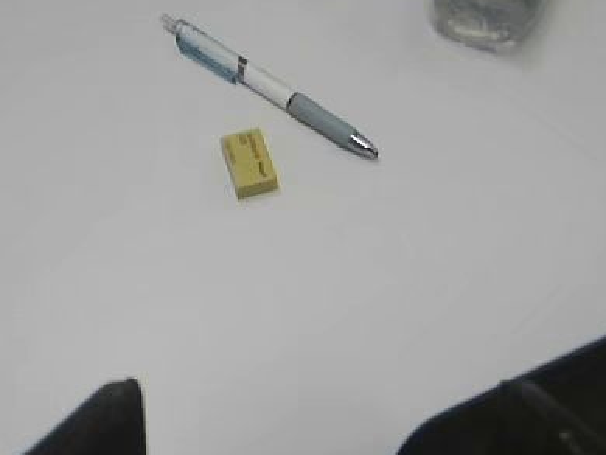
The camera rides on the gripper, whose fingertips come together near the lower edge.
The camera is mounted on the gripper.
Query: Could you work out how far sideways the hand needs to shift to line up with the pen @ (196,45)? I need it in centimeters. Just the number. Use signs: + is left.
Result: 6.1
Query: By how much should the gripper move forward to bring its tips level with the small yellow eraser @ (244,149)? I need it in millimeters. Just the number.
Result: 272
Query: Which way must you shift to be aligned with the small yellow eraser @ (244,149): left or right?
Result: left
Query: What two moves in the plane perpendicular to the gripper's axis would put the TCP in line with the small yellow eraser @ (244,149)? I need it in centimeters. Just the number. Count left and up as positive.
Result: [3.1, -2.7]
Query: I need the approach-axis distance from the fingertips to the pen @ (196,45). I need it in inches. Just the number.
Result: 12.9
